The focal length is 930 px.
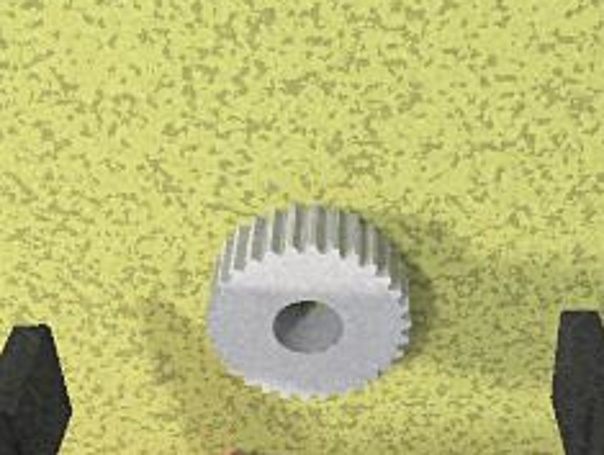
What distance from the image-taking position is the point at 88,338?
191 mm

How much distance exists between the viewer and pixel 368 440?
0.21 metres

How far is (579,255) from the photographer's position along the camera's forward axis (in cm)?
17.5

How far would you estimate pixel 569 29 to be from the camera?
0.15m

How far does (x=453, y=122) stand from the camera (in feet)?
0.52

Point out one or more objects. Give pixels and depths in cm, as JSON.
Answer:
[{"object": "gear", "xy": [309, 271], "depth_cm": 16.3}]

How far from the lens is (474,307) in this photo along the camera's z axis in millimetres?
183

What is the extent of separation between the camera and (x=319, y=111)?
6.27 inches

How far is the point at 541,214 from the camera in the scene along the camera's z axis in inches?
6.68
